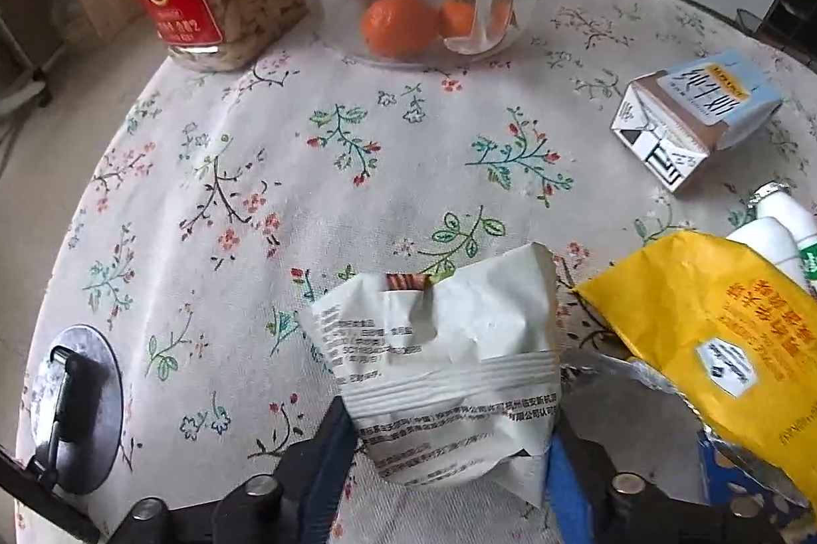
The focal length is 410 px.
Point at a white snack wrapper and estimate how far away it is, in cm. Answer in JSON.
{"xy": [447, 359], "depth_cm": 10.5}
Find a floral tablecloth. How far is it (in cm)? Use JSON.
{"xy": [341, 226], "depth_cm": 16.7}
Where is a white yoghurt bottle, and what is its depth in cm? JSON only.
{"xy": [786, 242], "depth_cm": 12.9}
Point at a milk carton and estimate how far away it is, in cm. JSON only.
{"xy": [692, 119], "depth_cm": 14.9}
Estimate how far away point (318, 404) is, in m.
0.14
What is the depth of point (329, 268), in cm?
16.0
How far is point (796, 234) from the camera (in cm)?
14.5
